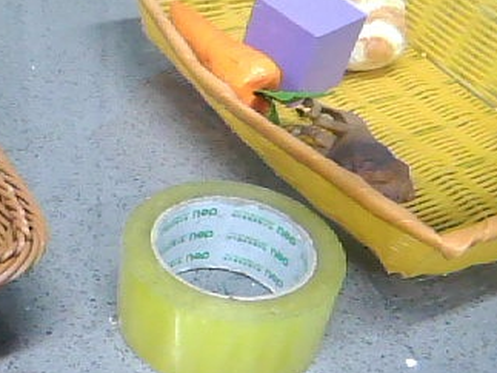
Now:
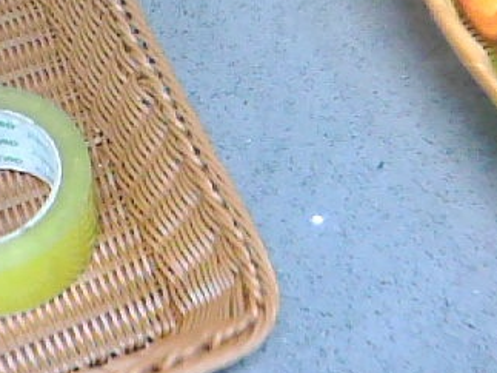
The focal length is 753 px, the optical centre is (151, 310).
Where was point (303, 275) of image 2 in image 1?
[90, 275]
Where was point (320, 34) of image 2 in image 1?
[105, 115]
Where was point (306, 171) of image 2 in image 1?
[93, 202]
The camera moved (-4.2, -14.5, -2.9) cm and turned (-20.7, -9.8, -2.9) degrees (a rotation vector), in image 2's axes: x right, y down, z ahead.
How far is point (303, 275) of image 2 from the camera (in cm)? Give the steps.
In image 1: (90, 275)
Lens distortion: small
Without the rotation = (90, 275) rotated by (20.7, 9.8, 2.9) degrees = (230, -16)
Shift in y = -16 − 275 = -291 px
Pixels from centre = -16 − 310 = -326 px
Depth = (focal length × move down − pixels from centre × move ahead) / shift = (753 × (-14.5) − (-326) × (-2.9)) / (-291) = (-10918.5 − 945.4) / (-291) = -11863.9 / (-291) = 40.8 cm
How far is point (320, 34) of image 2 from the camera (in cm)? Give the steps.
In image 1: (105, 115)
Lens distortion: small
Without the rotation = (105, 115) rotated by (20.7, 9.8, 2.9) degrees = (259, -223)
Shift in y = -223 − 34 = -257 px
Pixels from centre = -223 − 310 = -533 px
Depth = (focal length × move down − pixels from centre × move ahead) / shift = (753 × (-14.5) − (-533) × (-2.9)) / (-257) = (-10918.5 − 1545.7) / (-257) = -12464.2 / (-257) = 48.5 cm
